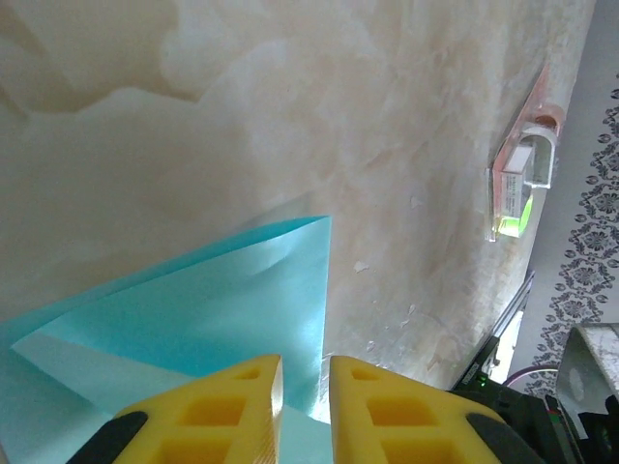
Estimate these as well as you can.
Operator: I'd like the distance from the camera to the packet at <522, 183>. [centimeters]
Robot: 29.6 centimeters from the camera.
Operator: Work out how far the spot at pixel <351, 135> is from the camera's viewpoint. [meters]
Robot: Its depth is about 0.138 meters.
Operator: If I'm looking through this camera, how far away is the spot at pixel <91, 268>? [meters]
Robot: 0.079 meters.
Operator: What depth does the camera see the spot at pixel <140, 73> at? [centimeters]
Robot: Its depth is about 7.7 centimeters.
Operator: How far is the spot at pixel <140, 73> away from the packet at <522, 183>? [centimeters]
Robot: ~30.1 centimeters
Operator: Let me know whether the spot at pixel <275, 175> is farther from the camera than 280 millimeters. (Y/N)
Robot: N
